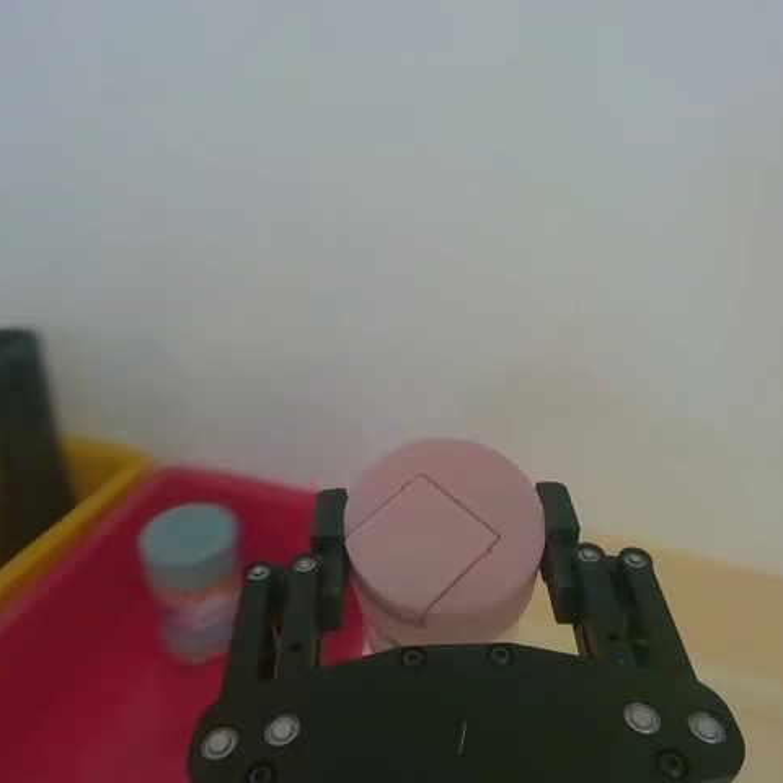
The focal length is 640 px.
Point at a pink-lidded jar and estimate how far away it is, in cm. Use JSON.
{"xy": [431, 545], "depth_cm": 15.6}
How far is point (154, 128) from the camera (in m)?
0.33
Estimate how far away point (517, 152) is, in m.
0.29
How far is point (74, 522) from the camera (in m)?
0.36
